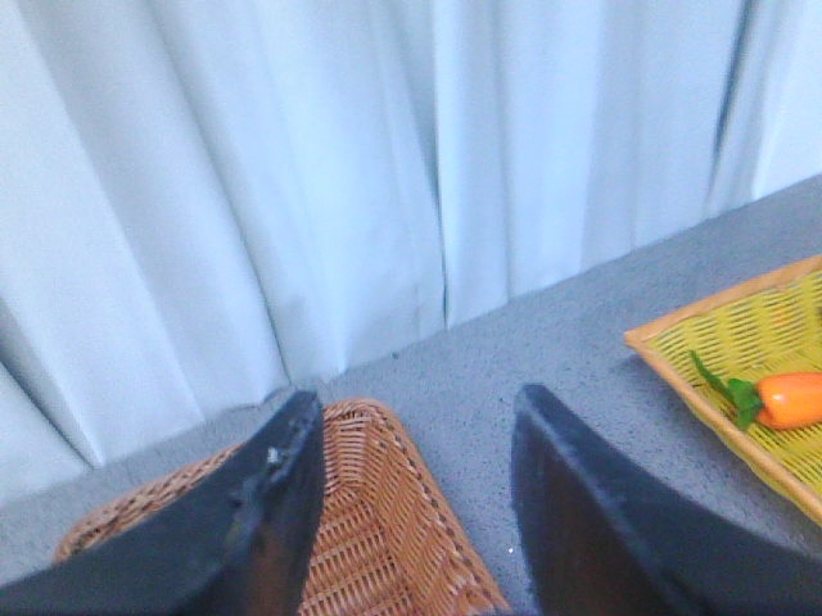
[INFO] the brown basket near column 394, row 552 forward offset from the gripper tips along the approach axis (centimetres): 24.1
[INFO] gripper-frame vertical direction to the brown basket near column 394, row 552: down
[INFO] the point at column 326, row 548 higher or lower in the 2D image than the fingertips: lower
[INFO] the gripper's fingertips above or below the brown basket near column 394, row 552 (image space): above
